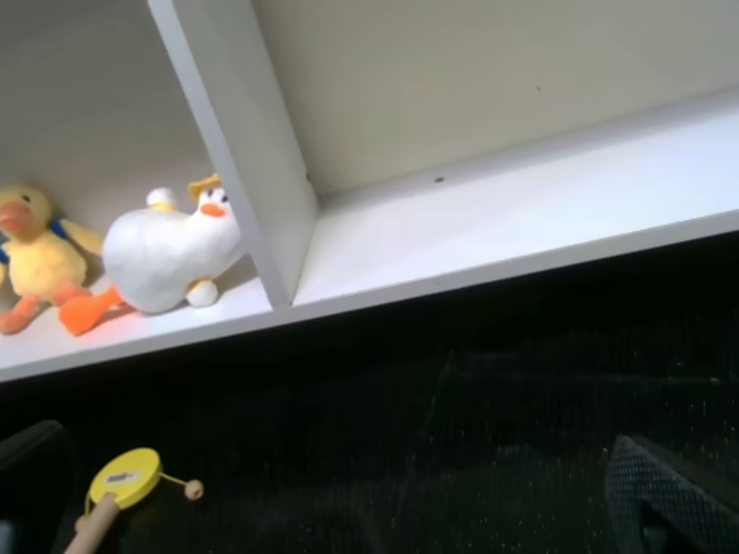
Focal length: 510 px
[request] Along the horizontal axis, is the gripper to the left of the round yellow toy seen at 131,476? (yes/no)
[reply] no
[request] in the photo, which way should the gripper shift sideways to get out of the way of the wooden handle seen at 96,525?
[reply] right
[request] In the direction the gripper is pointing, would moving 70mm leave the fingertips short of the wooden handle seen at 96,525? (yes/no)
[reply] yes
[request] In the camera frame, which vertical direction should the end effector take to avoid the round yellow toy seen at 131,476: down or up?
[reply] up
